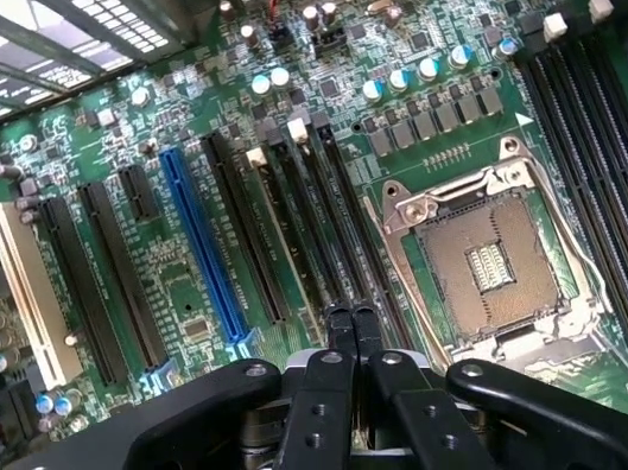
A grasp on the square processor socket requires a jaw opening of about 1.9 inches.
In this image, the depth of the green motherboard is roughly 8.5 inches.
The range from the camera to the square processor socket is 8.2 inches.
